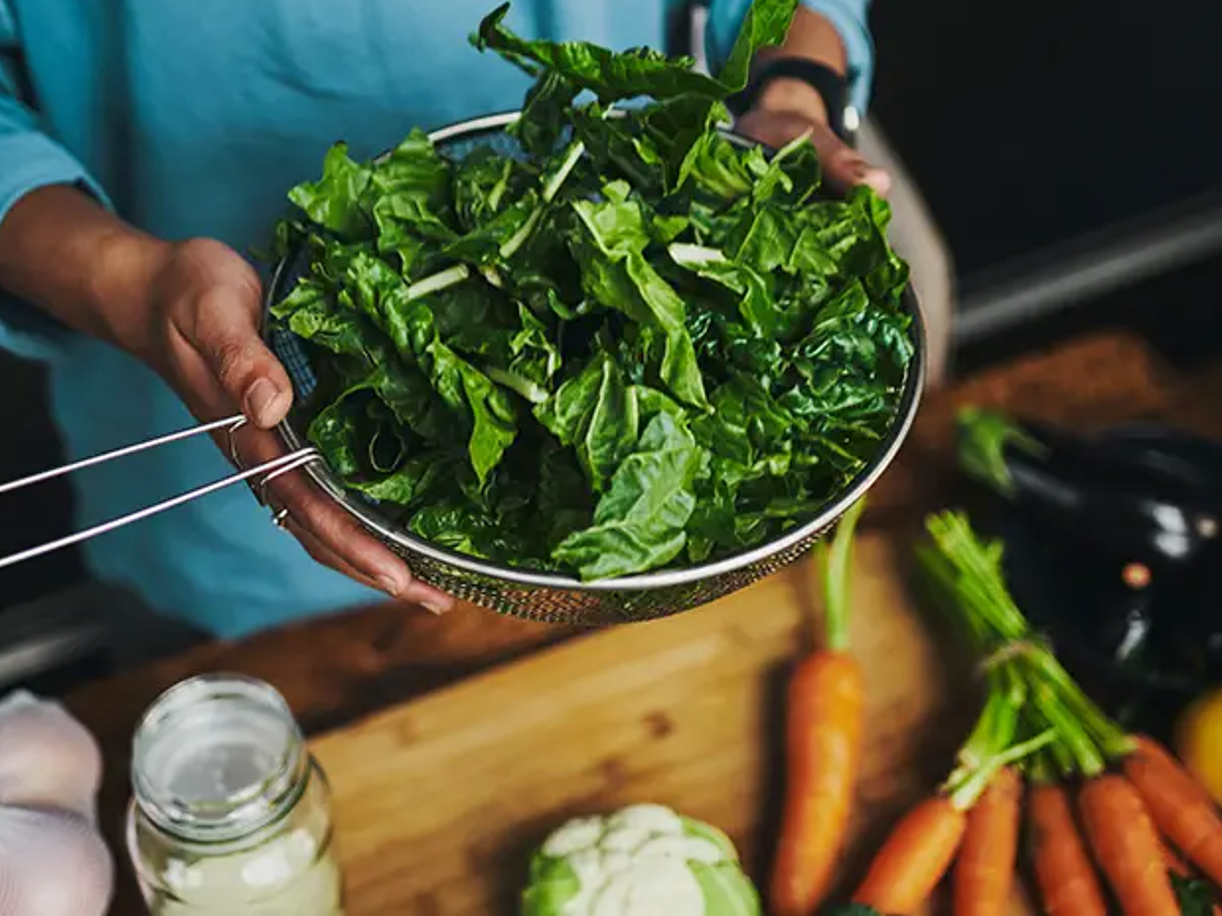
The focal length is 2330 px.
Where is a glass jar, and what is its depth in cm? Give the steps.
Pixel: (229, 806)
Edges: (184, 682), (269, 915)
Size in the image = √((269 − 184)² + (915 − 682)²) = 248 px
Physical size ≈ 10.0 cm
Distance from the camera = focal length × physical size / size in the image = 2330 × 10.0 / 248 = 94.0 cm
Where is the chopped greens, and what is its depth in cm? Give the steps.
Pixel: (601, 316)
Edges: (293, 328), (903, 310)
Size in the image = √((903 − 293)² + (328 − 310)²) = 610 px
Physical size ≈ 23.1 cm
Distance from the camera = focal length × physical size / size in the image = 2330 × 23.1 / 610 = 88.2 cm
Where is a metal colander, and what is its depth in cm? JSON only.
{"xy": [425, 555], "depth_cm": 83.7}
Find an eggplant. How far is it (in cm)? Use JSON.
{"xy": [1132, 488], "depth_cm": 111.0}
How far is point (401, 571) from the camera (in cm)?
86.1
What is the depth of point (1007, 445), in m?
1.136
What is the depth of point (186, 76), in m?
1.005
